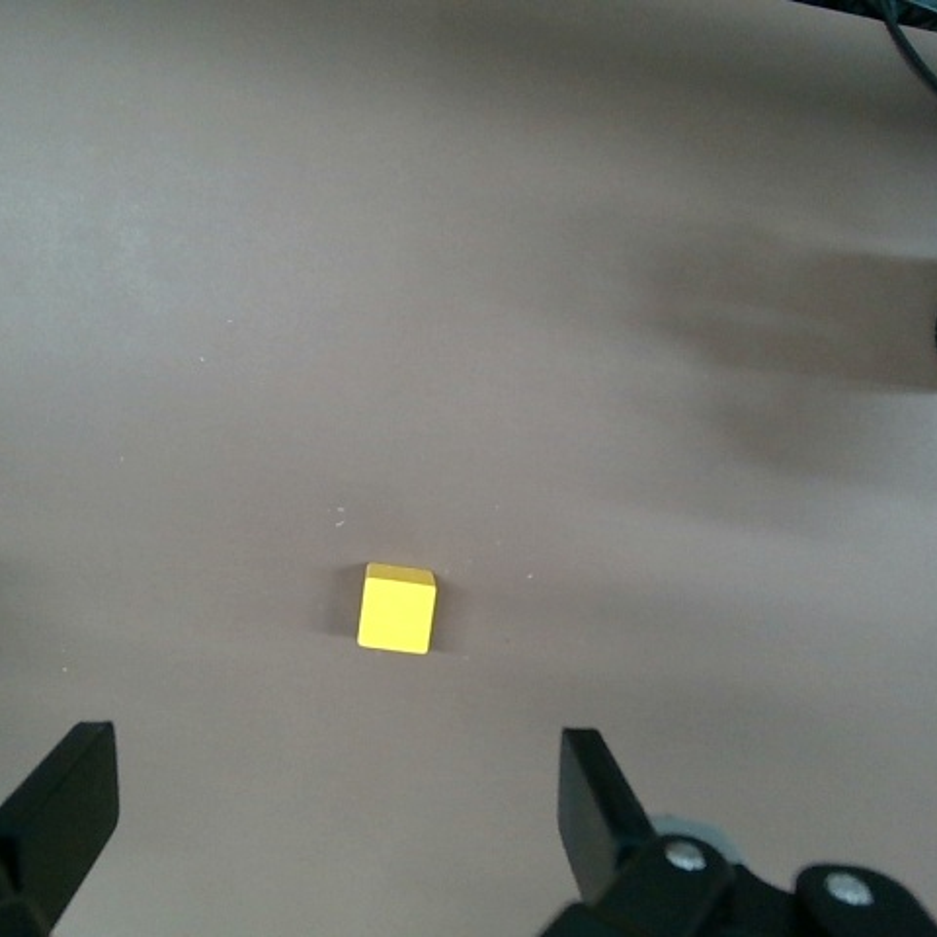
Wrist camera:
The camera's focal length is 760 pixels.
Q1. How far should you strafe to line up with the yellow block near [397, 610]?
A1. Right: 1.5 cm

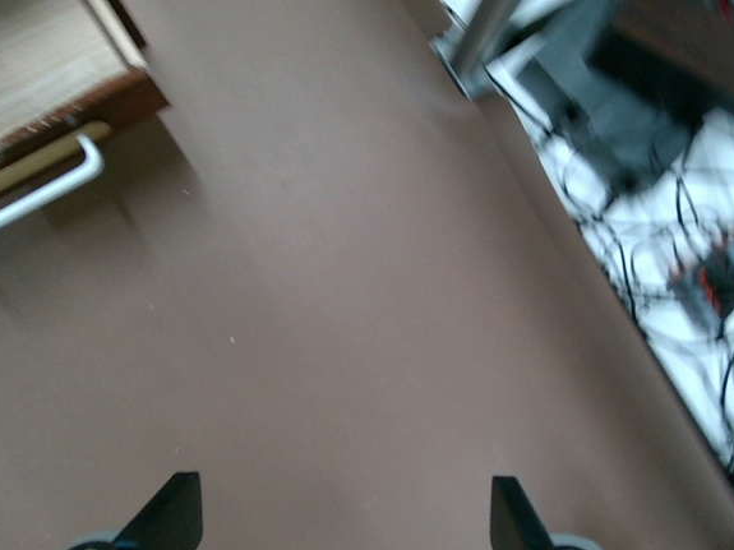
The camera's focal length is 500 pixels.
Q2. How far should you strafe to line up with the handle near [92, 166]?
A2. Left: 25.4 cm

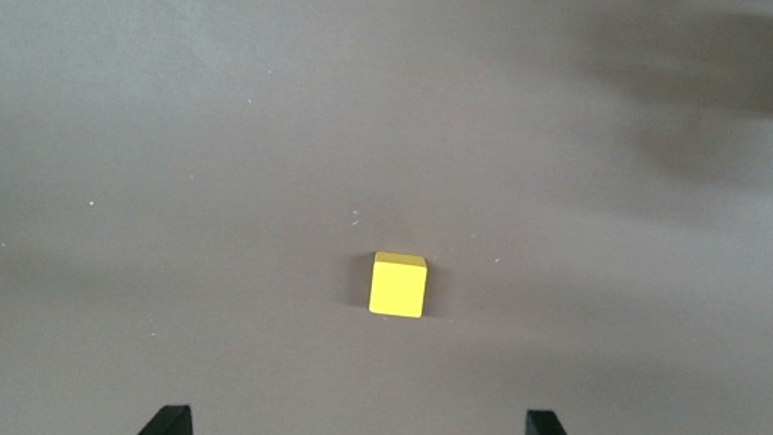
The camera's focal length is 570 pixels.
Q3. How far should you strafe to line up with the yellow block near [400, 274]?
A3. Right: 1.3 cm

